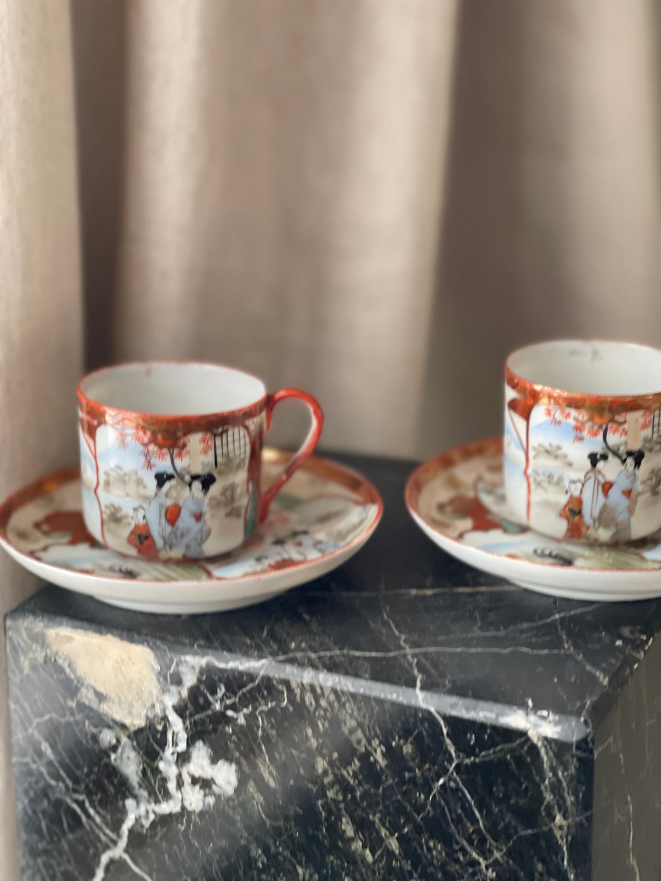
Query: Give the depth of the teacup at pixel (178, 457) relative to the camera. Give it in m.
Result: 0.467m
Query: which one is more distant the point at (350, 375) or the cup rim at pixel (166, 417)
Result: the point at (350, 375)
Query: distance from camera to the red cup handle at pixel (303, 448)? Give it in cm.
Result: 51.5cm
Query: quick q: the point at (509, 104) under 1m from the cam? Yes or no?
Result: yes
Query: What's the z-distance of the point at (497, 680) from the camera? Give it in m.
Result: 0.438m
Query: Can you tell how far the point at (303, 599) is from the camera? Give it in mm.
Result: 484mm
